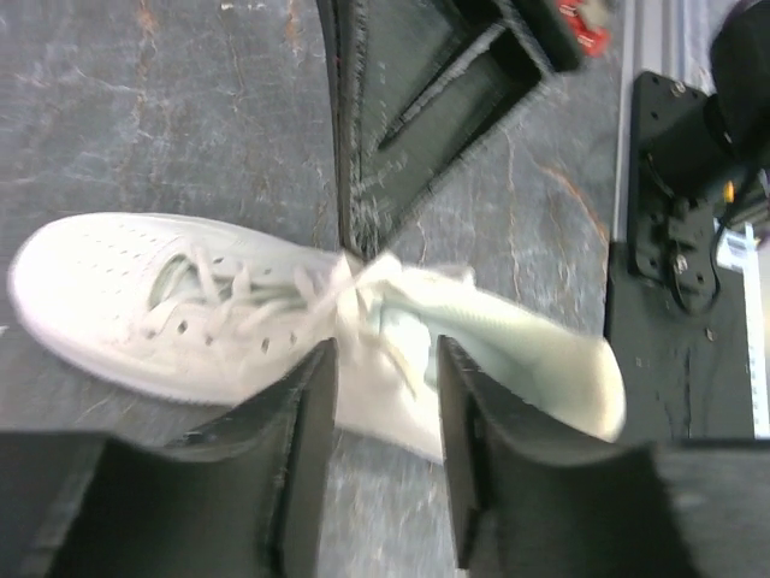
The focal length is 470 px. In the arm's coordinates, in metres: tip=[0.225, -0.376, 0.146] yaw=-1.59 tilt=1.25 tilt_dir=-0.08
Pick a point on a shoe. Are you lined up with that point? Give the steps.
Shoe: pixel (177, 307)
Where the gripper would land if it went straight down: (376, 364)
Error right in the image ≈ -0.080 m
Error up in the image ≈ 0.027 m
Image right, in the arm's axes = (cos(yaw), sin(yaw)) = (cos(-1.59), sin(-1.59)) = (-0.019, -1.000)
Image up, in the arm's axes = (-sin(yaw), cos(yaw)) = (1.000, -0.019)
Move = error right · image right + error up · image up = -0.080 · (-0.019, -1.000) + 0.027 · (1.000, -0.019) = (0.029, 0.079) m
New position = tip + move = (0.225, -0.376) + (0.029, 0.079) = (0.254, -0.297) m
Distance to move = √(0.029² + 0.079²) = 0.084 m
Lined up (within 0.02 m)? 0.084 ≥ 0.02, so no
